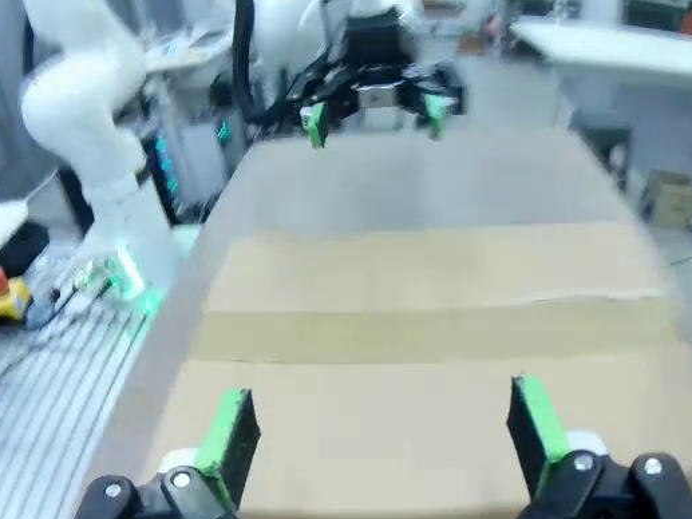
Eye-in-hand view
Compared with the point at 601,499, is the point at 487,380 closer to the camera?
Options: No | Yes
No
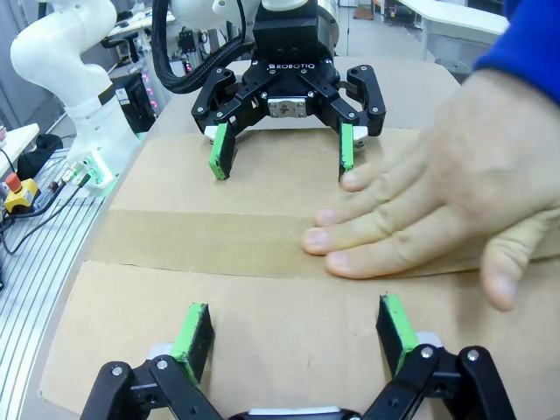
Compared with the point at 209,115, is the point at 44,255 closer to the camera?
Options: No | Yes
No
